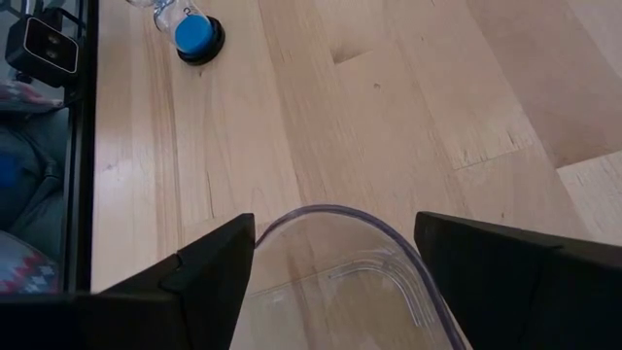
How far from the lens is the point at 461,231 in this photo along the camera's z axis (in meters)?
0.081

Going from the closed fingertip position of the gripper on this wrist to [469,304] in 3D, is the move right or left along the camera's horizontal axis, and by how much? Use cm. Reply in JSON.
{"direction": "right", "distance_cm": 2.9}

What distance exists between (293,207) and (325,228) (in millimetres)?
27

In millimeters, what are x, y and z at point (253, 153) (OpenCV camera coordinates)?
(-42, -15, 232)

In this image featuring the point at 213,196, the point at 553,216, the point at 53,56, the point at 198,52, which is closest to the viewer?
the point at 553,216

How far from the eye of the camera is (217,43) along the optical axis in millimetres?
269

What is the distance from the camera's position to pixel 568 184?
164mm

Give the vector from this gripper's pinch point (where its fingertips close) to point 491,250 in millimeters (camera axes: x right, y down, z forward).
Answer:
(30, -2, -39)

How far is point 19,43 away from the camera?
0.894ft

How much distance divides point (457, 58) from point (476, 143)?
59 mm

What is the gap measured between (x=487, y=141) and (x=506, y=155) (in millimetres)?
13

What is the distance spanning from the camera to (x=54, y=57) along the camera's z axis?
29.2 centimetres

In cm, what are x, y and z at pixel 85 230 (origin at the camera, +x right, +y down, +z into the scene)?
(-19.2, 4.9, 26.7)

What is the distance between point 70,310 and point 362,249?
166 mm

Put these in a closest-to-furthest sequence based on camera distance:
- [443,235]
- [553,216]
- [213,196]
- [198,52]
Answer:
[443,235], [553,216], [213,196], [198,52]

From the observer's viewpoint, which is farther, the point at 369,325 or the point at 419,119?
the point at 419,119

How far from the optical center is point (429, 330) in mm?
166

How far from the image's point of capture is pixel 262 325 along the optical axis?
7.68 inches

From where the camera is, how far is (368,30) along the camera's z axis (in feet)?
0.750

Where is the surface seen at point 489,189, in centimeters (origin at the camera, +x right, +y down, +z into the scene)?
(10.0, 0.8, 17.5)

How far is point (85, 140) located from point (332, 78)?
244 millimetres

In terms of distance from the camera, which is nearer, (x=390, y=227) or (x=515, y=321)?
(x=515, y=321)

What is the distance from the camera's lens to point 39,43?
0.283 m

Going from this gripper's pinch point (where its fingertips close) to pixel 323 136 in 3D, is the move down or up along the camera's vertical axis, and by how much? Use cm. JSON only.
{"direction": "up", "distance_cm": 4.4}

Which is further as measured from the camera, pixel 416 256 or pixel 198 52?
pixel 198 52

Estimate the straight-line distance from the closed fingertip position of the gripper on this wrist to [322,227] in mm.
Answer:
92

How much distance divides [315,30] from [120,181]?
0.676 ft
